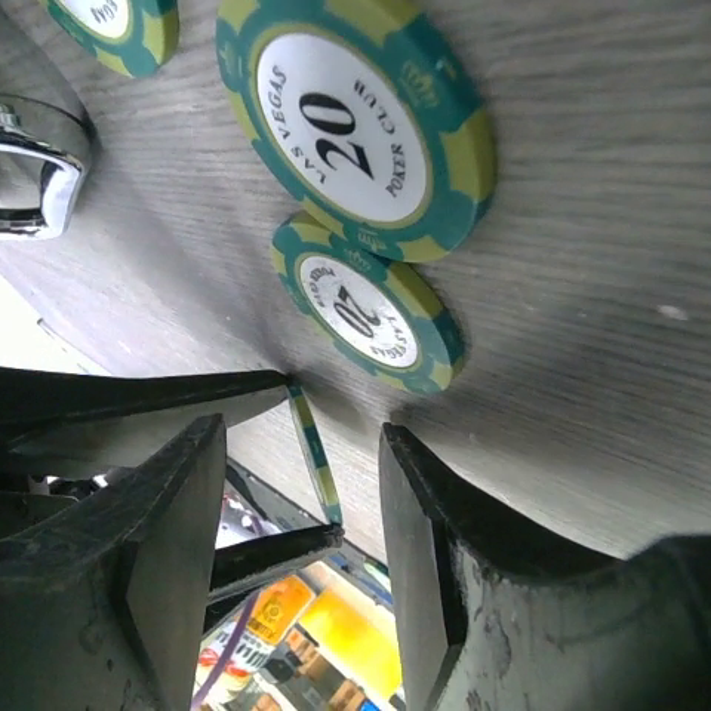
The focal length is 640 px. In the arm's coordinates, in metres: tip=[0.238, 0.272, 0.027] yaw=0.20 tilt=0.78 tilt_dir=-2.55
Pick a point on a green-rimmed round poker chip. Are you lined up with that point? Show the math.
Green-rimmed round poker chip: pixel (122, 30)
Where the gripper would land if it went straight down: (343, 383)
Gap right in the image: about -0.044 m
Gap up in the image: about 0.077 m
Image right, in the arm's axes = (cos(yaw), sin(yaw)) = (cos(0.20), sin(0.20)) = (0.980, 0.199)
Image up, in the arm's axes = (-sin(yaw), cos(yaw)) = (-0.199, 0.980)
Move = gap right * image right + gap up * image up = -0.044 * (0.980, 0.199) + 0.077 * (-0.199, 0.980) = (-0.058, 0.067) m
Goal = tip + move = (0.238, 0.272) + (-0.058, 0.067) = (0.180, 0.339) m
Distance to move = sqrt((-0.058)^2 + 0.067^2) = 0.089 m
Lined up (within 0.02 m)? 0.089 >= 0.02, so no
